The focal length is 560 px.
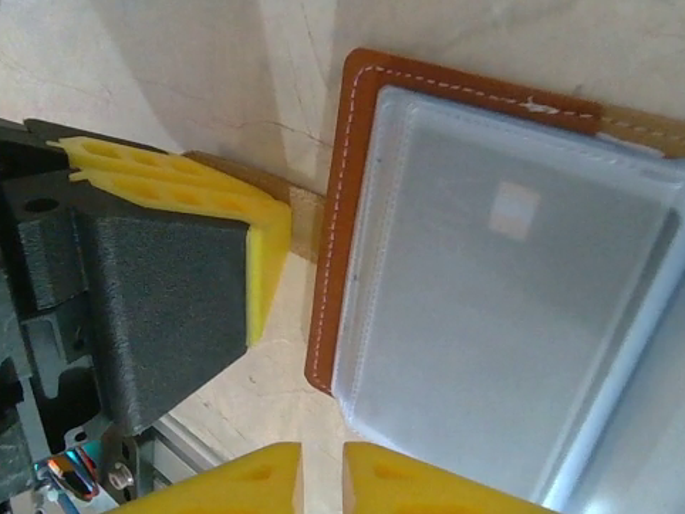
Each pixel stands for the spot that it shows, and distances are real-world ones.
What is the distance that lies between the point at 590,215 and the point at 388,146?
0.046m

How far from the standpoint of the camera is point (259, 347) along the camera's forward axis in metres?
0.198

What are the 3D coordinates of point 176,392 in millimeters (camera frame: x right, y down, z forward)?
(-40, 33, 133)

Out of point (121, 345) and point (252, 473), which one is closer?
point (252, 473)

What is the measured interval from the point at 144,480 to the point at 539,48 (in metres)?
0.270

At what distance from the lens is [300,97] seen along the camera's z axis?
0.150 m

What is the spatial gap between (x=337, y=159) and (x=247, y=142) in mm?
35

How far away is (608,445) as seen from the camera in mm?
119

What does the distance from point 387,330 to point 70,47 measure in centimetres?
15.8

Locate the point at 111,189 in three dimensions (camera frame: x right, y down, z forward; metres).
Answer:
(-0.049, -0.014, 0.115)

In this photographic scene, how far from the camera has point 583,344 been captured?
0.116 m

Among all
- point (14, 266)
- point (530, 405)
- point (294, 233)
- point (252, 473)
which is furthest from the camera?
point (294, 233)

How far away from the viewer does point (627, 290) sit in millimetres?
107

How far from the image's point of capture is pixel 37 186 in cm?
11.0

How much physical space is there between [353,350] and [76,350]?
0.073m

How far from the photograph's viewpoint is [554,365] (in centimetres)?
12.1

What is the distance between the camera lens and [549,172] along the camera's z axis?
10.9 cm

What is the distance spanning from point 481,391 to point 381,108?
7.0 centimetres

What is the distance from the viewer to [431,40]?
0.125 m

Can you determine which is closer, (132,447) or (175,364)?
(175,364)

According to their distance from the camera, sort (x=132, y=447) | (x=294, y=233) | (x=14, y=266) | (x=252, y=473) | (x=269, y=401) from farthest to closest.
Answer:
1. (x=132, y=447)
2. (x=269, y=401)
3. (x=294, y=233)
4. (x=14, y=266)
5. (x=252, y=473)

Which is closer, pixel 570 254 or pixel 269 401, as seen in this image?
pixel 570 254

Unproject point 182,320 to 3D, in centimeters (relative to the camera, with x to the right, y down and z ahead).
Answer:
(-3.6, 1.4, 12.5)
